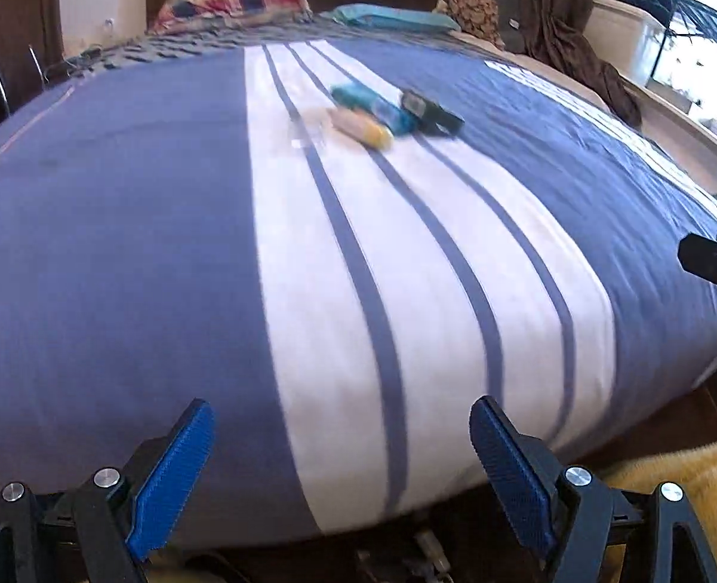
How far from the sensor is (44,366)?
129 mm

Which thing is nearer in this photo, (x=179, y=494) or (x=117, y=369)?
(x=179, y=494)

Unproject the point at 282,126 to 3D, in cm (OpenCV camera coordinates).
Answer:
(-7.1, -15.6, 31.7)

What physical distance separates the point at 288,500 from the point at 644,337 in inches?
9.89

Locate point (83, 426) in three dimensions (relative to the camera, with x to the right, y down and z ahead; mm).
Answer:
(-124, 60, 124)

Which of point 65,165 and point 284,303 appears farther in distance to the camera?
point 65,165

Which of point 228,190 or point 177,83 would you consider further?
point 177,83

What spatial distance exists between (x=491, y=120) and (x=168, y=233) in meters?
0.379

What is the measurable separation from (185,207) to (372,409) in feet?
0.549

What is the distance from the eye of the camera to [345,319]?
164 mm

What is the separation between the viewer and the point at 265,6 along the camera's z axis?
1.116 meters

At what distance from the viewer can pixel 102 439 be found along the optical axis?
0.126 meters

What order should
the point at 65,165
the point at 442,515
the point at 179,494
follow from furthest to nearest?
1. the point at 442,515
2. the point at 65,165
3. the point at 179,494

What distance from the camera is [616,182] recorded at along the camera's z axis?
0.316 m

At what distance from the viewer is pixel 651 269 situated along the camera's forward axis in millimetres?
223

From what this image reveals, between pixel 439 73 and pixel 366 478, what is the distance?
658mm

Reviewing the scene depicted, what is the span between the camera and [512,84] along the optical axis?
2.209 ft

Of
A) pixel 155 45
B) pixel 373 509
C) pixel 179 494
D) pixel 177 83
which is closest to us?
pixel 179 494

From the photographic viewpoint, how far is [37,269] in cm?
16.6

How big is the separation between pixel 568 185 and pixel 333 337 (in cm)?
26.0

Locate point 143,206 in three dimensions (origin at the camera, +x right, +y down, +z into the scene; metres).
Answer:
(-0.143, -0.058, 0.212)

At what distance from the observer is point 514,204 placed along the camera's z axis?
23.9cm

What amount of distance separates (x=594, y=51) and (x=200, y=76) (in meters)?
1.499
